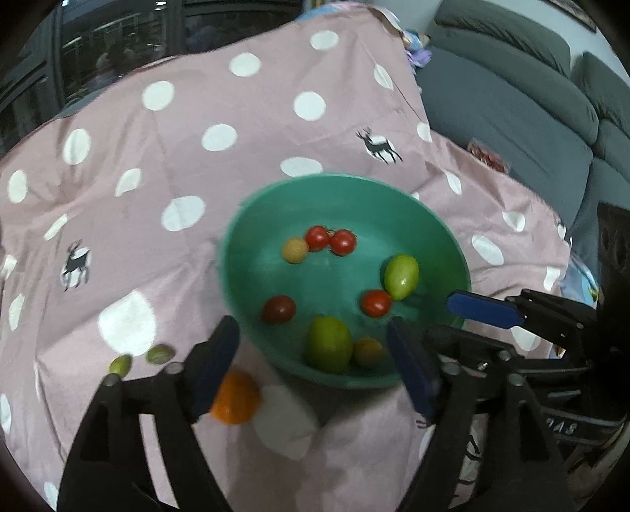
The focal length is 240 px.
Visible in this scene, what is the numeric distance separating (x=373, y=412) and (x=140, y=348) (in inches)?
8.68

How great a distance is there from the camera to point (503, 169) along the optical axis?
423mm

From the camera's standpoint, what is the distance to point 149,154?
1.173 ft

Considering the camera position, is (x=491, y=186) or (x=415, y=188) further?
(x=491, y=186)

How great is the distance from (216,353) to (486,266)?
36.9 centimetres

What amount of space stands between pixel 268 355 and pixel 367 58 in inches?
23.81

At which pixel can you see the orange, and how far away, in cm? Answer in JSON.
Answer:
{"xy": [235, 398], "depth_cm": 14.4}

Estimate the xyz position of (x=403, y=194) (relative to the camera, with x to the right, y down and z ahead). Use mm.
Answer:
(93, -67, 238)

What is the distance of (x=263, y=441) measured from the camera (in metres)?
0.151

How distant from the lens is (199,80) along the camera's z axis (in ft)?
1.200

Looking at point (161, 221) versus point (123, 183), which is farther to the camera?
point (123, 183)

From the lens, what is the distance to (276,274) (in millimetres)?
250

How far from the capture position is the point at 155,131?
0.354 m

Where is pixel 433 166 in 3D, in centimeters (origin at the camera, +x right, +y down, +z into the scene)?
(26.7, -20.8, 47.4)

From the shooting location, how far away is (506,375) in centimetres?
7.4

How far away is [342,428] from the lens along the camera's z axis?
0.437ft

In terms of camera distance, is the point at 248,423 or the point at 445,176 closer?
the point at 248,423

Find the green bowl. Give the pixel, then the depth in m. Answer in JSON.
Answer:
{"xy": [244, 221], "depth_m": 0.202}

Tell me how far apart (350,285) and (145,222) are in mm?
299
